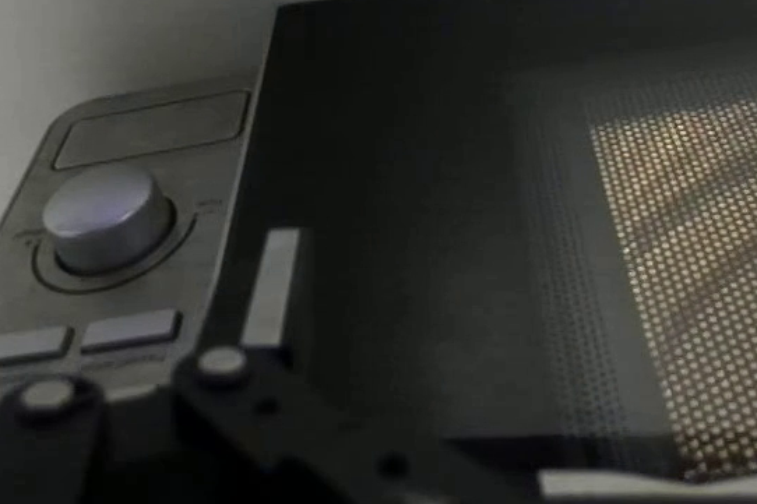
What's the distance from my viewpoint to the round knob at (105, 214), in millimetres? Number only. 242
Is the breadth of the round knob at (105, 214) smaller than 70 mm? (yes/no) Yes
